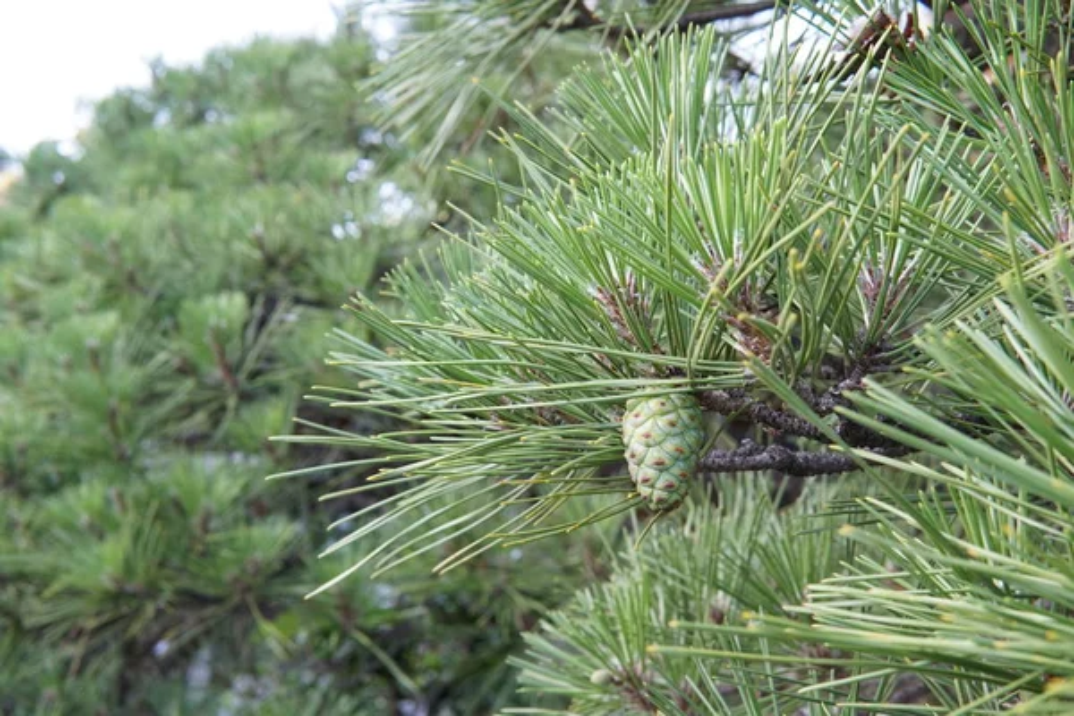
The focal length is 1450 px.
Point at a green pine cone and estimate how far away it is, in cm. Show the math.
Location: (663, 446)
Endpoints: (661, 511), (664, 396)
Size in pixels = sqrt((664 - 661)^2 + (511 - 396)^2) = 115 px
Real size: about 5.2 cm
Depth = focal length * real size / size in pixels = 1450 * 5.2 / 115 = 65.6 cm
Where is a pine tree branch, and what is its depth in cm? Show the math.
Location: (786, 460)
Endpoints: (700, 462), (910, 450)
Size in pixels = sqrt((910 - 700)^2 + (462 - 450)^2) = 210 px
Real size: about 10.2 cm
Depth = focal length * real size / size in pixels = 1450 * 10.2 / 210 = 70.4 cm
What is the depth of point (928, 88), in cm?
70.5
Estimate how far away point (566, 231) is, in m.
0.65
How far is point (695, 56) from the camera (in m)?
0.73
